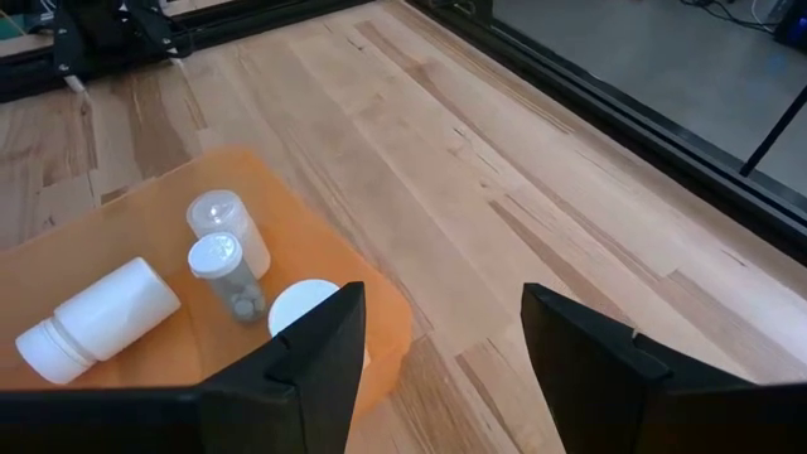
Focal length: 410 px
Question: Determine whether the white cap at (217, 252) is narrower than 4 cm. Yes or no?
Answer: yes

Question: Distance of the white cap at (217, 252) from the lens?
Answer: I'd estimate 21.7 cm.

